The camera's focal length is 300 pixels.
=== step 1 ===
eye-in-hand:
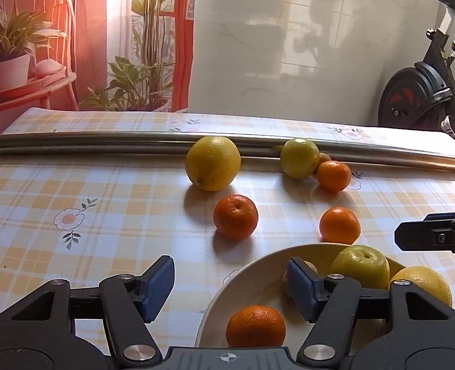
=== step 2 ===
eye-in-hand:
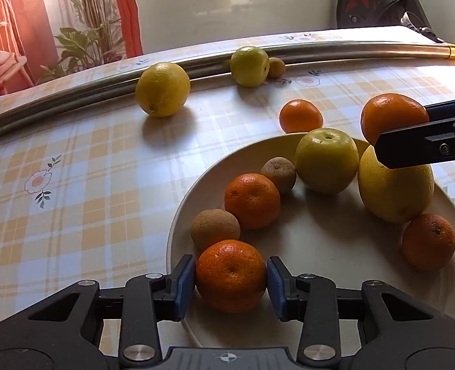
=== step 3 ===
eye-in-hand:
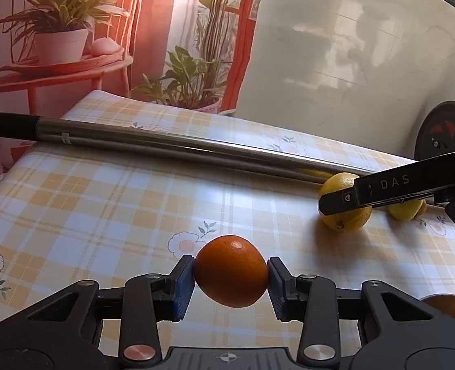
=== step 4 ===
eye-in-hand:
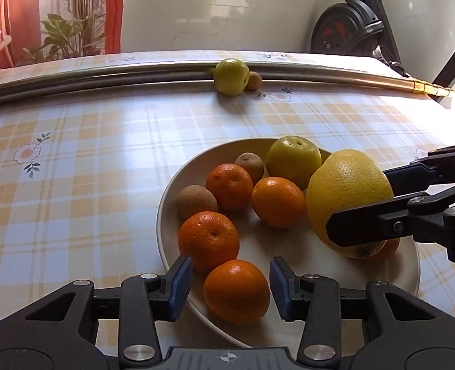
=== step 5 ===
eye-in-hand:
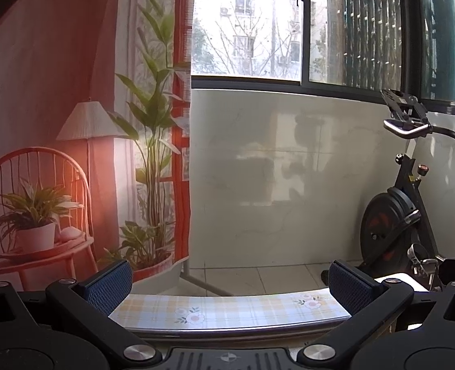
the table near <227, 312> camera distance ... 624 millimetres
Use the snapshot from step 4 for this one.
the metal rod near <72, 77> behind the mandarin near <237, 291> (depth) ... 186 millimetres
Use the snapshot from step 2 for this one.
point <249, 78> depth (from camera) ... 327 millimetres
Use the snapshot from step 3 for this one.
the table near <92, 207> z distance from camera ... 256 millimetres
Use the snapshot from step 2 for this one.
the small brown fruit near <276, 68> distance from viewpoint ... 347 millimetres
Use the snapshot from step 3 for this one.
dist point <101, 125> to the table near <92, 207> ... 112 millimetres
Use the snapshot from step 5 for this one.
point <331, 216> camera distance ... 1715 millimetres
